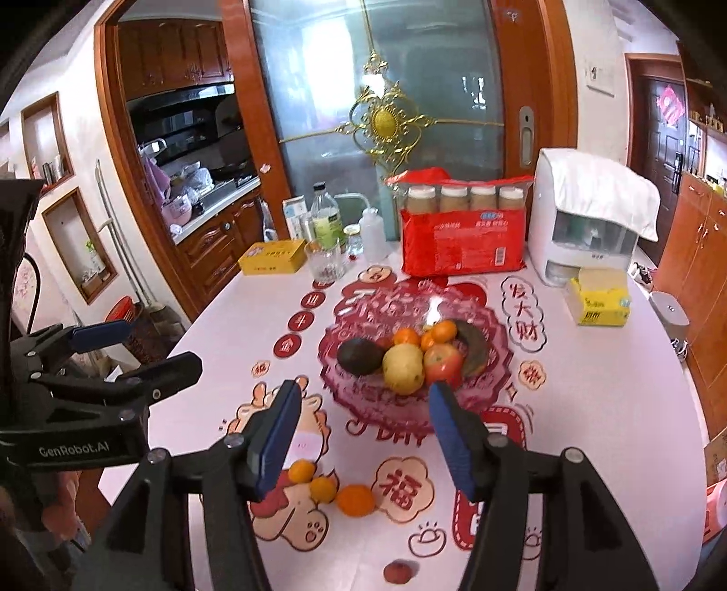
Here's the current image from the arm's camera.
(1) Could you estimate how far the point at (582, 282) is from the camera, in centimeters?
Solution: 42.6 centimeters.
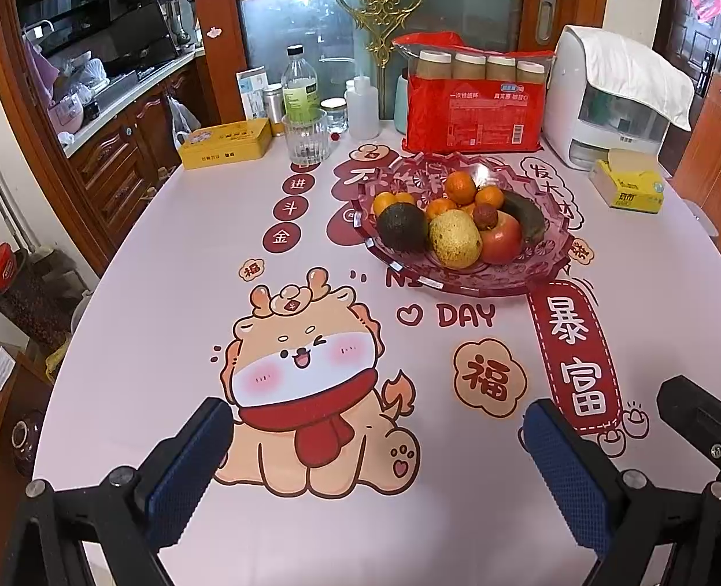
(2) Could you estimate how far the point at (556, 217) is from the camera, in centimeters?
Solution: 40.8 centimeters.
